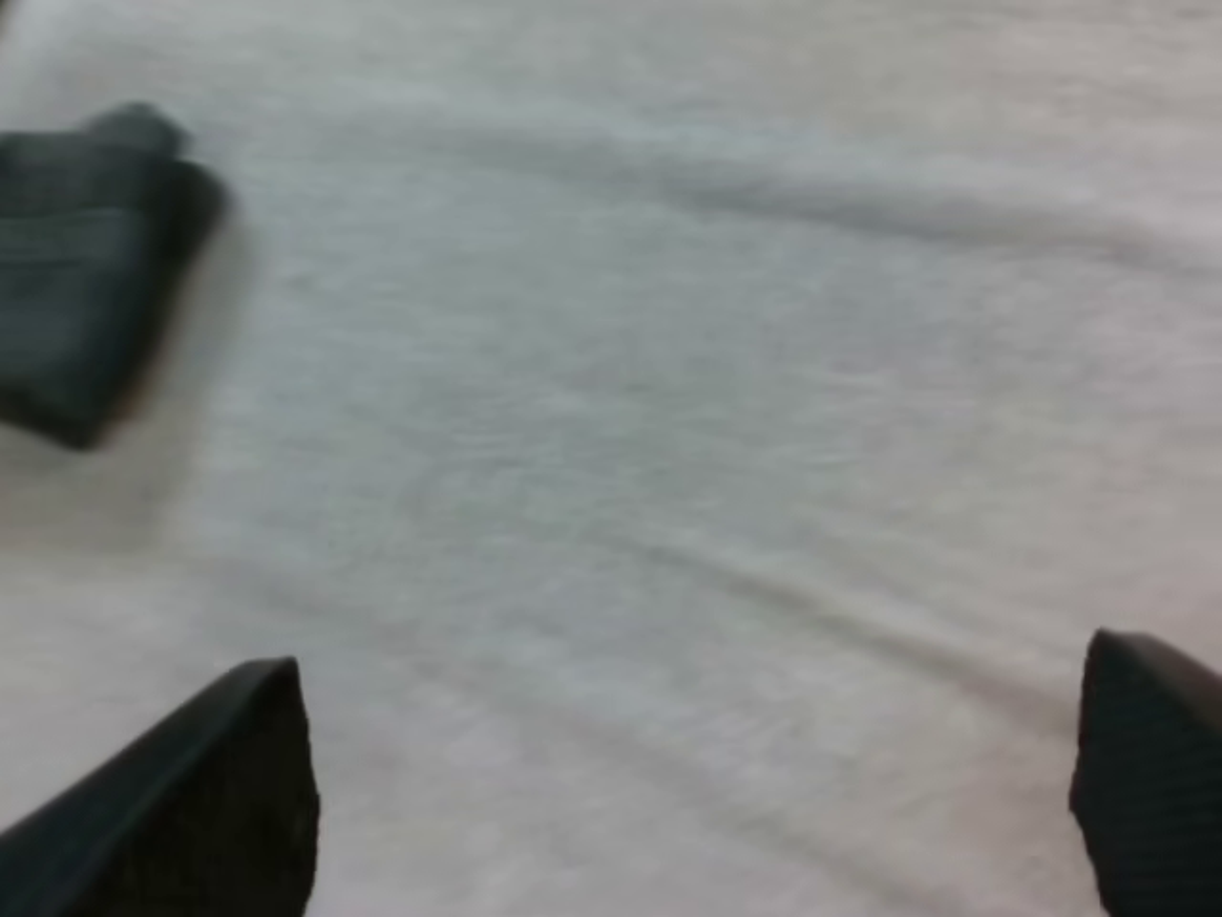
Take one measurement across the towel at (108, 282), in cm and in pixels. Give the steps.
Physical size ≈ 14.4 cm
Edge pixels: (108, 113), (108, 423)
Size in the image = 423 - 113 = 310 px
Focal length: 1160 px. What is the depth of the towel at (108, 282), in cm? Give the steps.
Depth = focal length · physical size / size in the image = 1160 · 14.4 / 310 = 53.9 cm
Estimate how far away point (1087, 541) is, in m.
0.391
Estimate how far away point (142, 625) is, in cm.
51.2
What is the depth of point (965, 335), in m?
0.425
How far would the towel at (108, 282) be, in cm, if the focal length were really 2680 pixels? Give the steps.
Depth = focal length · physical size / size in the image = 2680 · 14.4 / 310 = 124.5 cm
